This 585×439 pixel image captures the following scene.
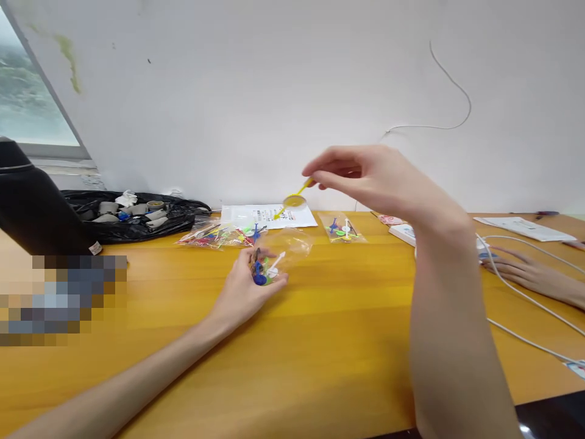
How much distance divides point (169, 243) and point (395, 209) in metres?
0.464

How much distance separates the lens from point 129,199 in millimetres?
566

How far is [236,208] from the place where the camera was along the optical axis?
2.022ft

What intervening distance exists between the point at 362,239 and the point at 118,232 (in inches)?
23.05

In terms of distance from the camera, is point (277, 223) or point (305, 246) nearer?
point (305, 246)

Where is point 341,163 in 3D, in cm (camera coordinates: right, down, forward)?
(5.4, -8.2, 21.0)

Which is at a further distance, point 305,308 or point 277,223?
point 277,223

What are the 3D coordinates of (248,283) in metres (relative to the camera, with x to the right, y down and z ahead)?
(-0.061, 0.118, 0.271)

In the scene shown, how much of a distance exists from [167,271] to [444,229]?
491 millimetres

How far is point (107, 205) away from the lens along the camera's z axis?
20.29 inches

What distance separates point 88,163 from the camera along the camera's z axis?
602mm

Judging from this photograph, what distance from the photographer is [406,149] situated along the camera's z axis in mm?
574

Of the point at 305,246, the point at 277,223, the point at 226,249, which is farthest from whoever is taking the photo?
the point at 277,223

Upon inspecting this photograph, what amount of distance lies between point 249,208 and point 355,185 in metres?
0.488

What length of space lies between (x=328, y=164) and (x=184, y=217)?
427mm

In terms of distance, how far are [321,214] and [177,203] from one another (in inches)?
16.39

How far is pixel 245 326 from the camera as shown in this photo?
283 millimetres

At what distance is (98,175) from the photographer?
1.787 ft

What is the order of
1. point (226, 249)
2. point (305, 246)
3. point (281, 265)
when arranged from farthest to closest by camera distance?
point (226, 249) → point (281, 265) → point (305, 246)

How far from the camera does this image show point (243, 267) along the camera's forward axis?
289 mm

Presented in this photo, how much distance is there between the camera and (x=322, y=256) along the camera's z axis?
1.364 feet

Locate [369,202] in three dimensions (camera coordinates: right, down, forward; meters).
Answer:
(0.067, -0.019, 0.166)

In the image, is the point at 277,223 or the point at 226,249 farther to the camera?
the point at 277,223
